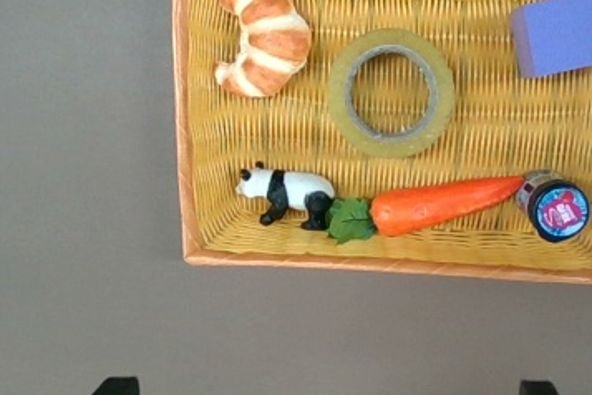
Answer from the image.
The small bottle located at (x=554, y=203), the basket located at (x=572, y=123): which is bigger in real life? the basket
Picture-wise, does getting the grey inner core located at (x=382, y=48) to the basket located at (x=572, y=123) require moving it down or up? down
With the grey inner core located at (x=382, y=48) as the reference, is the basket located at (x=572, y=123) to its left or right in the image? right
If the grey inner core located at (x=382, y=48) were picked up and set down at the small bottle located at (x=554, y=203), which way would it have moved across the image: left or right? right
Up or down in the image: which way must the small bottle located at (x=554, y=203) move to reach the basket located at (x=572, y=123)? up
